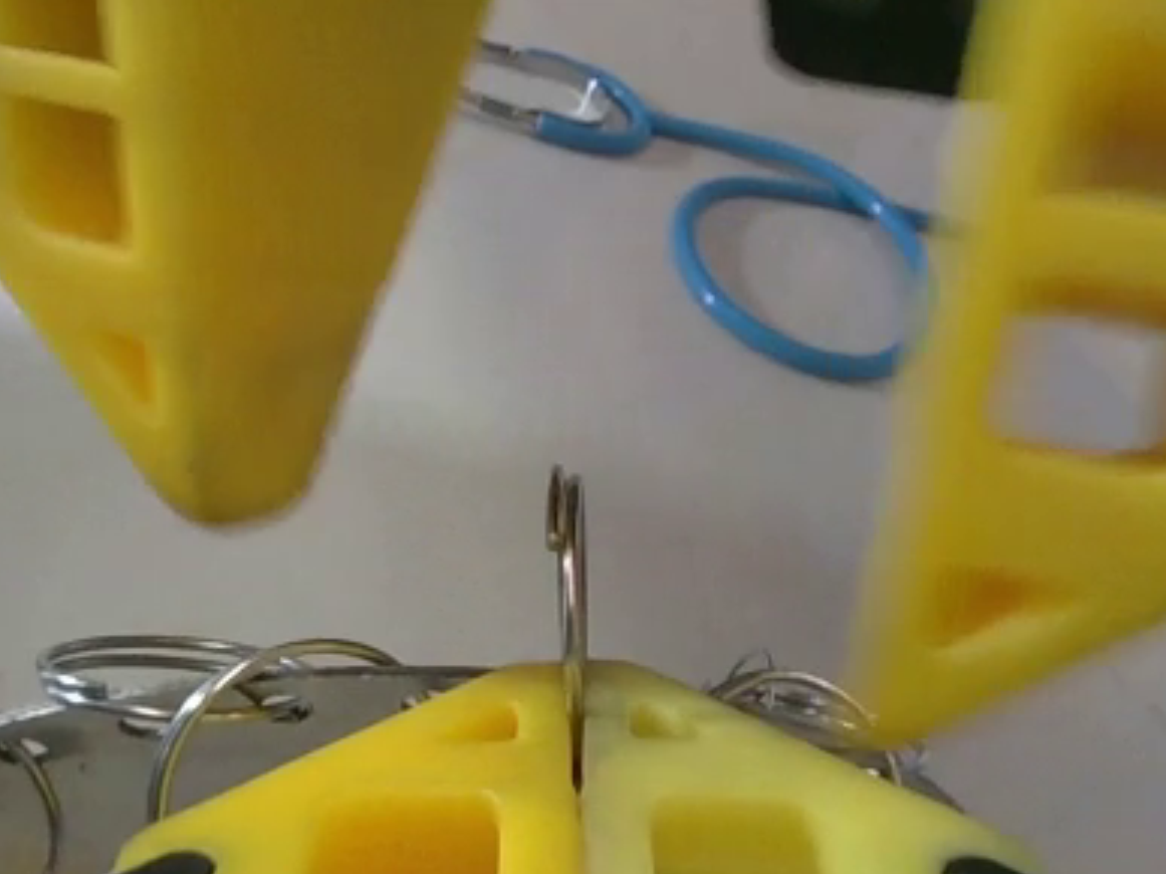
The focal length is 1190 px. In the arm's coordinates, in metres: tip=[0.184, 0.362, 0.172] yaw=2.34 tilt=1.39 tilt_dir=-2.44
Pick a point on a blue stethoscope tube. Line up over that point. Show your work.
Blue stethoscope tube: pixel (808, 227)
Where the gripper would land: (577, 727)
Error right in the image ≈ 0.158 m
Error up in the image ≈ 0.358 m
Image right, in the arm's axes = (cos(yaw), sin(yaw)) = (cos(2.34), sin(2.34)) = (-0.696, 0.718)
Image up, in the arm's axes = (-sin(yaw), cos(yaw)) = (-0.718, -0.696)
Move = error right · image right + error up · image up = 0.158 · (-0.696, 0.718) + 0.358 · (-0.718, -0.696) = (-0.367, -0.136) m
New position = tip + move = (0.184, 0.362) + (-0.367, -0.136) = (-0.183, 0.226) m
Length of the move = √((-0.367)² + (-0.136)²) = 0.391 m
Lined up to begin with (within 0.02 m)? 0.391 ≥ 0.02, so no
